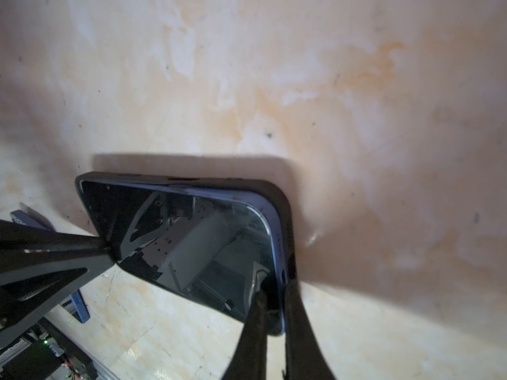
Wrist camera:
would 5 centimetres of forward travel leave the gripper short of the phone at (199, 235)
No
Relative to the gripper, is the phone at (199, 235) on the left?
Yes
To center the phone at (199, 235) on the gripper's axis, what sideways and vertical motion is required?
Left 3.6 centimetres, up 2.1 centimetres
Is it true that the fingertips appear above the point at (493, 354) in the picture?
Yes
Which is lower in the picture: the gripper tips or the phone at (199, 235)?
The gripper tips
